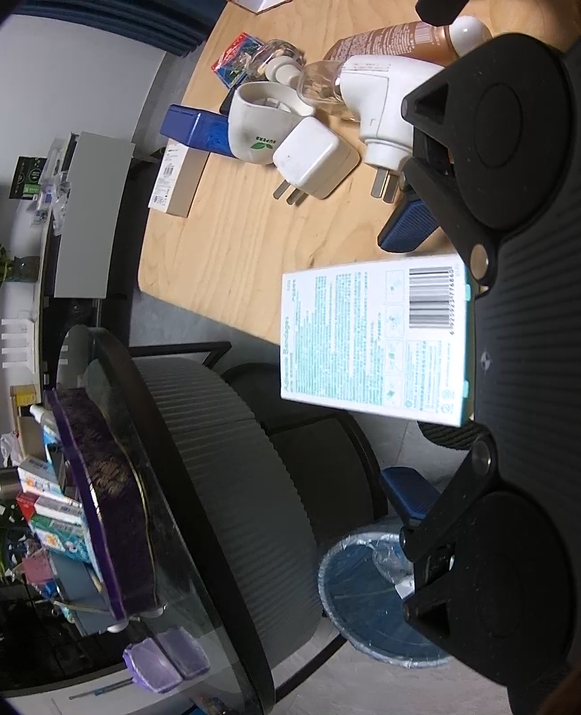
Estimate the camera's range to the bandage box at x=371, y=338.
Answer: 14.2 cm.
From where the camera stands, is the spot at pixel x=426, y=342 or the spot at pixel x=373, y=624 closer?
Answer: The spot at pixel x=426, y=342.
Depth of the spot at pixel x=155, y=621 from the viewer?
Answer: 37.4 cm.
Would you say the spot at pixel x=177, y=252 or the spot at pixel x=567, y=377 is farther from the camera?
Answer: The spot at pixel x=177, y=252.
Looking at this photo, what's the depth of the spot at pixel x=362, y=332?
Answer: 14.5 cm.
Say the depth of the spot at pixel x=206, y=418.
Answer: 39.6 cm.
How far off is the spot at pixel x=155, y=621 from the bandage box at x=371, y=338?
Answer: 56.9 cm.
